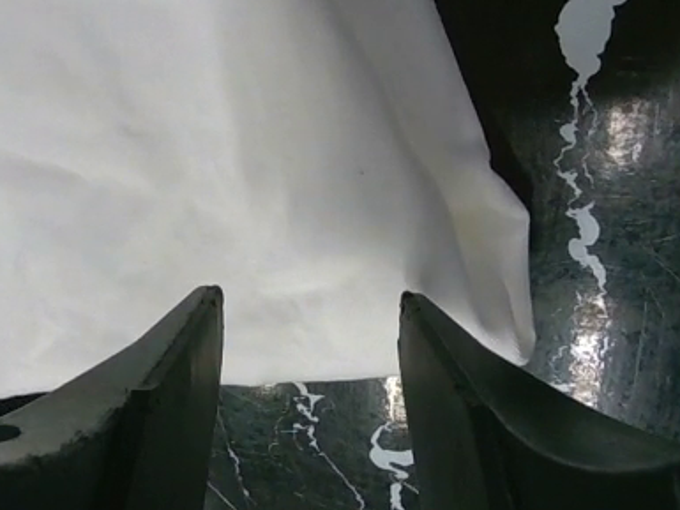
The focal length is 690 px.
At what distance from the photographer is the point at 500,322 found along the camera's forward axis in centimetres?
17.1

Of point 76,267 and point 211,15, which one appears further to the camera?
point 76,267

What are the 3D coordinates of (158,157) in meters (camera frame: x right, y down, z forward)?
(-0.047, -0.025, 0.175)

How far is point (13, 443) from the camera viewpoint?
0.070 metres

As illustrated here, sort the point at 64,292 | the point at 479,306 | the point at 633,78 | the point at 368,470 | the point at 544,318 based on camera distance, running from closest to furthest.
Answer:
the point at 633,78
the point at 479,306
the point at 544,318
the point at 64,292
the point at 368,470

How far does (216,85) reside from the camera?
0.509 feet

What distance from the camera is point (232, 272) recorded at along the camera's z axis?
187mm

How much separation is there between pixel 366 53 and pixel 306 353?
8.5 cm

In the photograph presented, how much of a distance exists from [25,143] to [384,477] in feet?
0.604

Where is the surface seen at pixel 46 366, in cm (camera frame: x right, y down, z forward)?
(-10.8, 4.1, 25.3)

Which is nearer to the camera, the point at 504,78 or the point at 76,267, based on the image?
the point at 504,78

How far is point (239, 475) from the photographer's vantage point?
1.067 ft

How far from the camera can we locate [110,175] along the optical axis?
185 millimetres

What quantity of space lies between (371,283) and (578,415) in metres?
0.086

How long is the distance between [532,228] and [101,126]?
0.375ft

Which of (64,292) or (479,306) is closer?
(479,306)

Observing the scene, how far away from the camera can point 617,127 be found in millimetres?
152

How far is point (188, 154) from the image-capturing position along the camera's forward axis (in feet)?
0.560

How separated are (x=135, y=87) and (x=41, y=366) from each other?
0.135 meters

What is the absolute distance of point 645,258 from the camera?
0.172 metres

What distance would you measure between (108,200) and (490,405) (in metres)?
0.137

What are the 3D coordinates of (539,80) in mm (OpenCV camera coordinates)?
(43, -38, 150)

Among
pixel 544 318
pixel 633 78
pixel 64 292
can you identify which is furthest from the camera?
pixel 64 292
